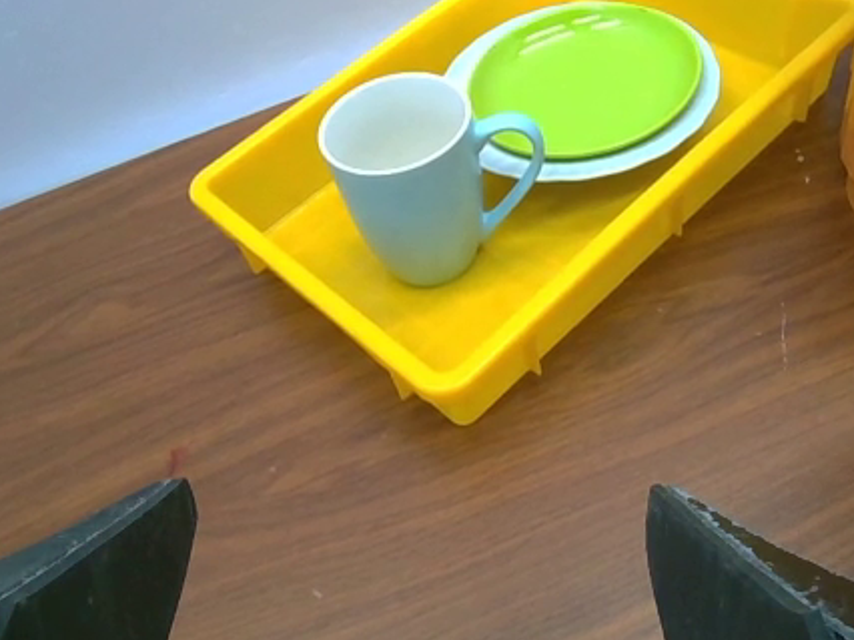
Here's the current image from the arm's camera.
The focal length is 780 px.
[INFO] measured fingertip distance to the tray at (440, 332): 31.5 cm
[INFO] TCP to the green plate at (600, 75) along tool axis: 40.0 cm
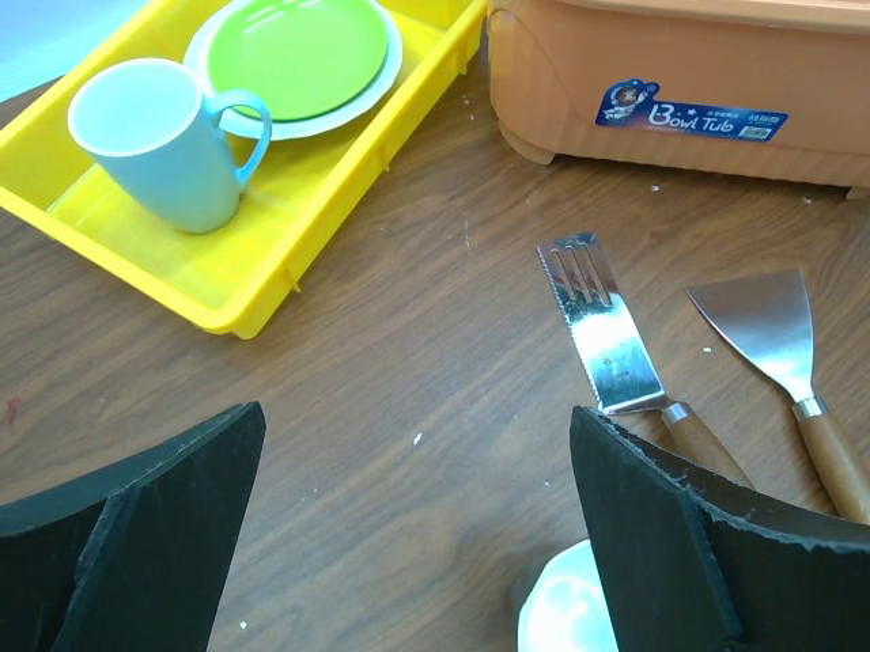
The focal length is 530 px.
[INFO] measured fingertip distance to the plate at (306, 55): 39.7 cm
